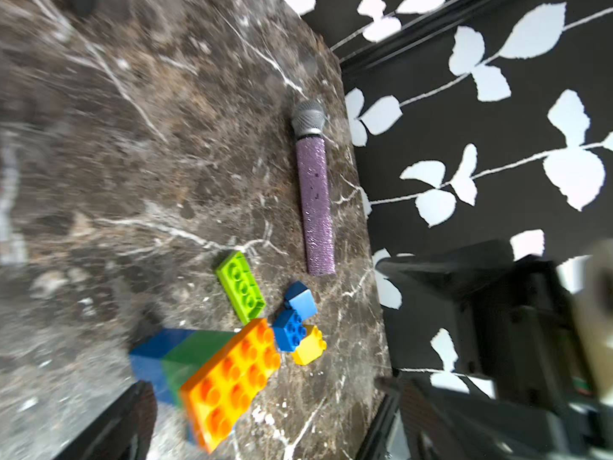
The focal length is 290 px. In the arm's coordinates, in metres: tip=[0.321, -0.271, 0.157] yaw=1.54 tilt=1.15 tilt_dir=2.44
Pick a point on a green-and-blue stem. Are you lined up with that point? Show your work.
Green-and-blue stem: at (177, 357)
Where the gripper would land if it went straight down: (86, 365)
Offset right in the image ≈ 0.029 m
Offset up in the image ≈ 0.005 m
Image right, in the arm's axes = (cos(yaw), sin(yaw)) = (cos(1.54), sin(1.54)) = (0.031, 1.000)
Image up, in the arm's axes = (-sin(yaw), cos(yaw)) = (-1.000, 0.031)
Move = offset right × image right + offset up × image up = 0.029 × (0.031, 1.000) + 0.005 × (-1.000, 0.031) = (-0.004, 0.029) m
Target = tip + move = (0.321, -0.271) + (-0.004, 0.029) = (0.317, -0.242) m
Length of the move = √((-0.004)² + 0.029²) = 0.029 m
Lined up (within 0.02 m)? 0.029 ≥ 0.02, so no
